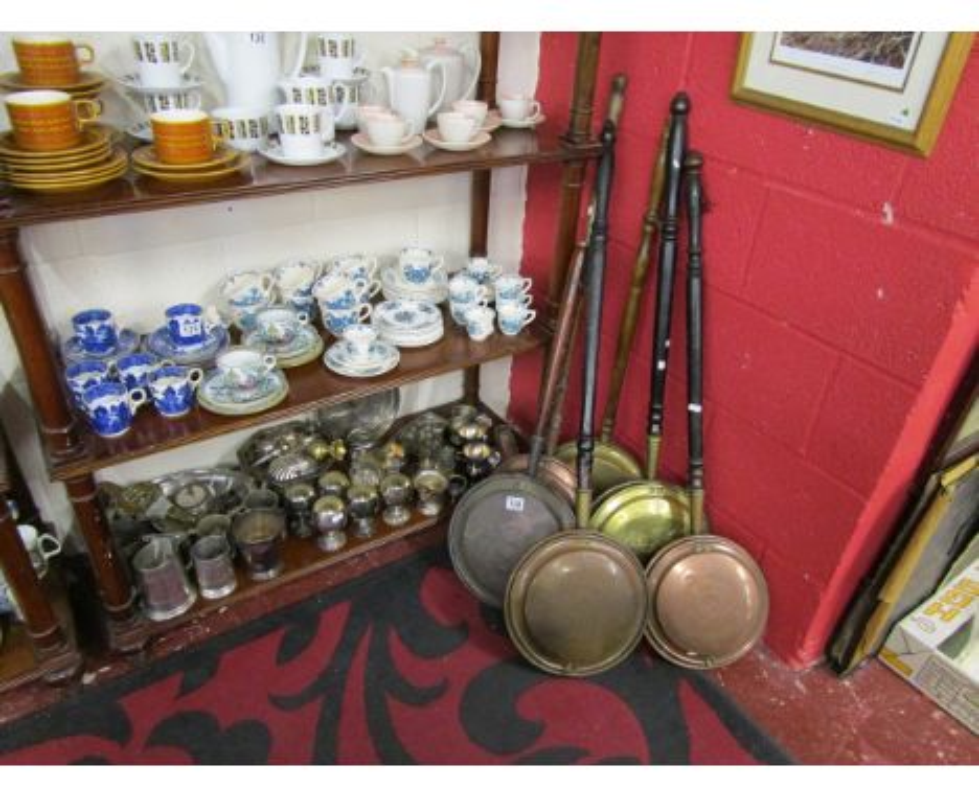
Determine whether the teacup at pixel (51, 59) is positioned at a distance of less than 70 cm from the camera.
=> nope
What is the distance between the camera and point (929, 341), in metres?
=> 1.589 m
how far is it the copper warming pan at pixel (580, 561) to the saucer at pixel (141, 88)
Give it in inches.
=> 44.4 in
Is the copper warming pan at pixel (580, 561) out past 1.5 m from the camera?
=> yep
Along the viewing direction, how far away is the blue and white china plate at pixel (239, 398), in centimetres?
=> 183.9 cm
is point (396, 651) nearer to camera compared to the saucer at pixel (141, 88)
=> nope
